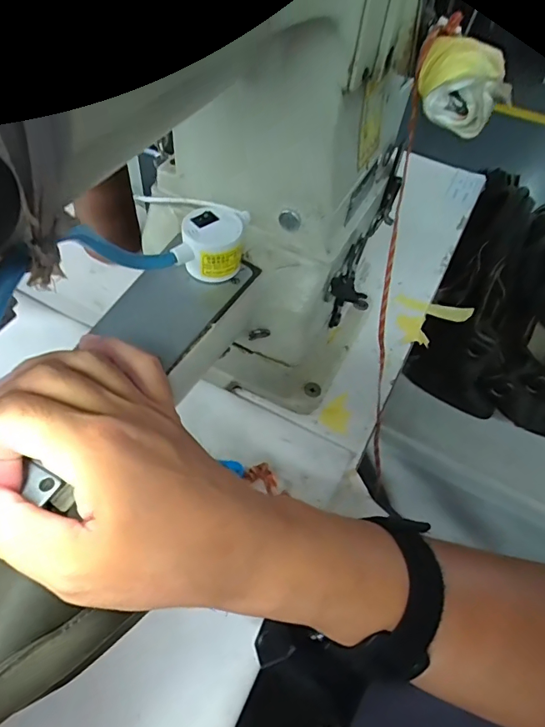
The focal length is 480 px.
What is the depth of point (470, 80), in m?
0.208
